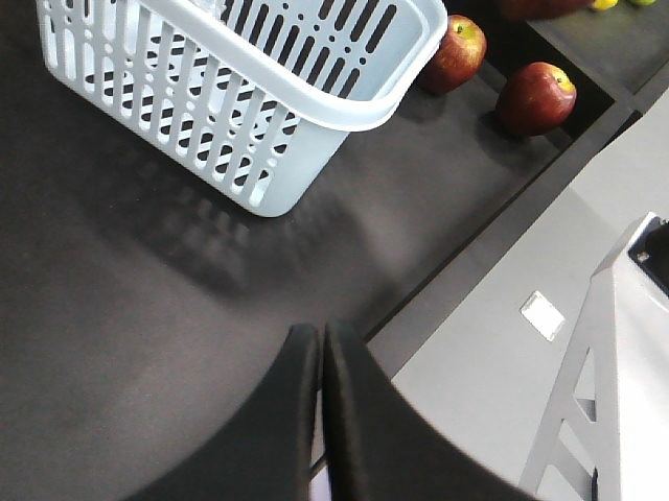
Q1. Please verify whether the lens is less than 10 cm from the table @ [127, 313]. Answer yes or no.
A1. no

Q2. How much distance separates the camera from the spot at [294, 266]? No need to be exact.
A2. roughly 39 cm

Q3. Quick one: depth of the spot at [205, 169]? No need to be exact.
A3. roughly 38 cm

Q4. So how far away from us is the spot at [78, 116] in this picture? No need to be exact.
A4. roughly 39 cm

